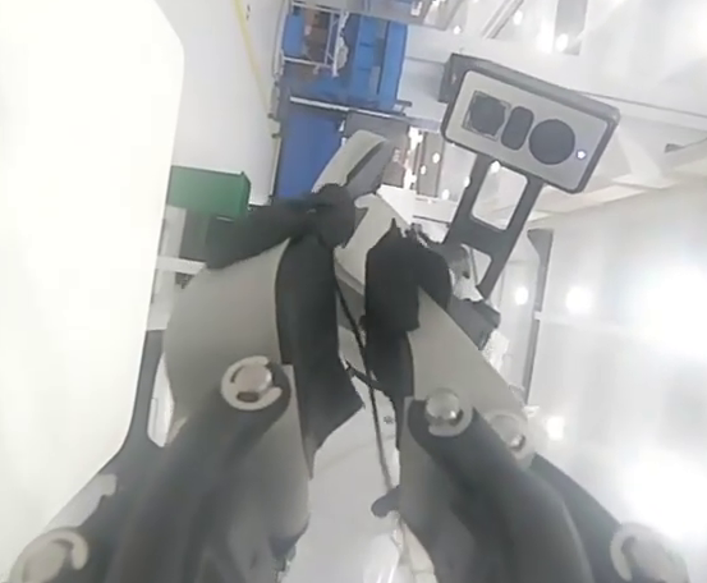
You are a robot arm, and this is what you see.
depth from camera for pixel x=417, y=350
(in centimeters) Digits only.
10.6

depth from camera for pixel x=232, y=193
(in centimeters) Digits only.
275.9

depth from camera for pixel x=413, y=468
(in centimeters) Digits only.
8.9

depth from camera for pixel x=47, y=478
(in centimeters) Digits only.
59.4

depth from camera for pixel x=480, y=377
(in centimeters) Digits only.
10.1

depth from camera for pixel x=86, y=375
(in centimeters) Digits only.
65.4

